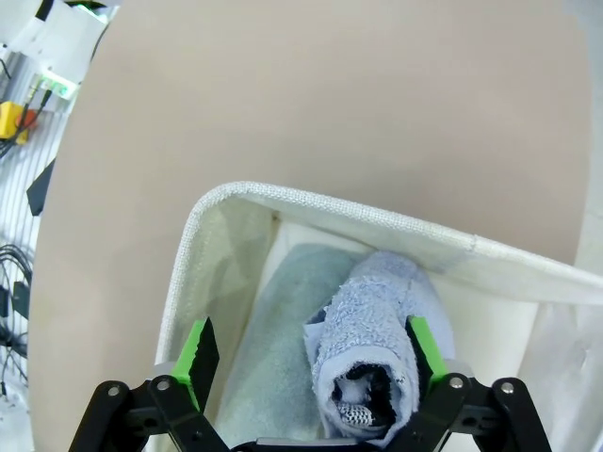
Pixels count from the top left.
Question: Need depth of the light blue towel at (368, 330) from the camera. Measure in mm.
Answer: 108 millimeters.

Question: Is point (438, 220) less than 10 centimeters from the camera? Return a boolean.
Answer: False

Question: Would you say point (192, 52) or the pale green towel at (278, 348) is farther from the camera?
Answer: Point (192, 52).

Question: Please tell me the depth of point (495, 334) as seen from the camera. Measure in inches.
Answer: 10.2 inches.

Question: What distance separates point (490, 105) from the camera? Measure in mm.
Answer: 274 millimeters.

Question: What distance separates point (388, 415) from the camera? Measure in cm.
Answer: 9.5 centimeters.

